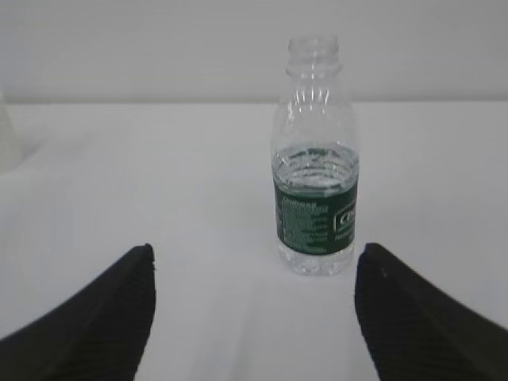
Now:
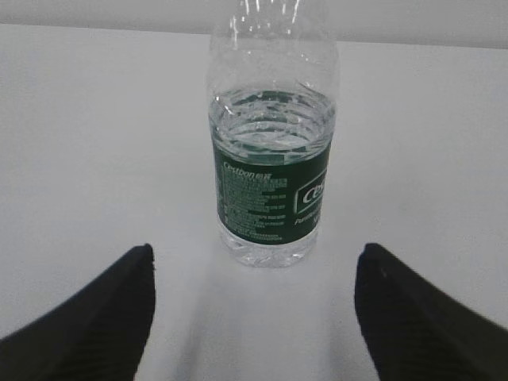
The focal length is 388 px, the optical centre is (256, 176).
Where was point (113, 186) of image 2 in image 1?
[197, 219]
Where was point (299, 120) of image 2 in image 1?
[334, 167]
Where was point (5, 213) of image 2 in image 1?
[123, 241]
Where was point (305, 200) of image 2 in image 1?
[342, 222]
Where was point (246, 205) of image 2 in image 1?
[299, 226]
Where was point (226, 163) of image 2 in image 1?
[285, 197]
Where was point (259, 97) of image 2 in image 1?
[306, 152]
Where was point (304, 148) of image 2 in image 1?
[338, 185]
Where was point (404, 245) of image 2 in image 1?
[423, 258]
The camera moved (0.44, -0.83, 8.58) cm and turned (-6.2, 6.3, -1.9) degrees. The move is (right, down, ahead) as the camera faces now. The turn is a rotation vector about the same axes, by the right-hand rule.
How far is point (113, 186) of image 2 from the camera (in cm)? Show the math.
Match in image 1: (197, 219)
Lens distortion: small
Without the rotation = (197, 219) rotated by (6.2, -6.3, 1.9) degrees = (152, 175)
Parallax in x = 152 - 113 = 39 px
Pixels from centre = 152 - 256 = -104 px
Depth = (focal length * move right - pixels from centre * move ahead) / parallax = (388 * 0.44 - (-104) * 8.58) / 39 = (170.72 - (-892.32)) / 39 = 1063.04 / 39 = 27.3 cm
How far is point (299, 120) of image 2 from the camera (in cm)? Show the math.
Match in image 1: (334, 167)
Lens distortion: small
Without the rotation = (334, 167) rotated by (6.2, -6.3, 1.9) degrees = (292, 127)
Parallax in x = 292 - 299 = -7 px, too small to triangulate
Depth ~ 17.0 cm
